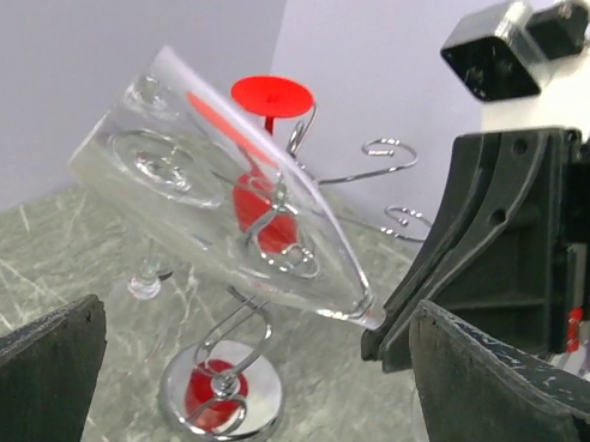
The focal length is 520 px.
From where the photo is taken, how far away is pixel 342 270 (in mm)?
194

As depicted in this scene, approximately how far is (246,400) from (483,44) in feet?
1.55

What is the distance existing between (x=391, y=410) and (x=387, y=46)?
0.58m

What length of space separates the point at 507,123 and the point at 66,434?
0.24 metres

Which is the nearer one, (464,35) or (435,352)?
(435,352)

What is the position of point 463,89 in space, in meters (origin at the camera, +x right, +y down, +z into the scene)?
(0.260, -0.204, 0.820)

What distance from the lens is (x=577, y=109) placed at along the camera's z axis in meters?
0.24

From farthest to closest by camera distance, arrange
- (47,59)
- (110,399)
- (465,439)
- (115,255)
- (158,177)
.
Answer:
1. (115,255)
2. (47,59)
3. (110,399)
4. (158,177)
5. (465,439)

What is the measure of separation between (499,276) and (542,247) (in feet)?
0.07

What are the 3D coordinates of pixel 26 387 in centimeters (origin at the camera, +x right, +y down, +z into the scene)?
(-5.3, 3.3, 9.9)

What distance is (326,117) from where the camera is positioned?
3.310 ft

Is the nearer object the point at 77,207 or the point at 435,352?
the point at 435,352

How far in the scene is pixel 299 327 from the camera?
0.72 meters

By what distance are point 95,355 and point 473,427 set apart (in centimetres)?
9.7

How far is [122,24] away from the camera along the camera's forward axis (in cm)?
73.7

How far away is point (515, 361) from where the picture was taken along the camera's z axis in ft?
0.32

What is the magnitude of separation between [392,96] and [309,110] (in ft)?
1.55

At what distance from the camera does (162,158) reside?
165mm

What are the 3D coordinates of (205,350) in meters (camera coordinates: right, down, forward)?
(-0.110, 0.159, 0.626)

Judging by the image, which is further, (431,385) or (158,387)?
(158,387)

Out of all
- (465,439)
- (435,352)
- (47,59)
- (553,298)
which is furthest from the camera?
(47,59)

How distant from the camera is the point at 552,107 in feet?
0.80

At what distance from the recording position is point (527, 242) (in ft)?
0.78
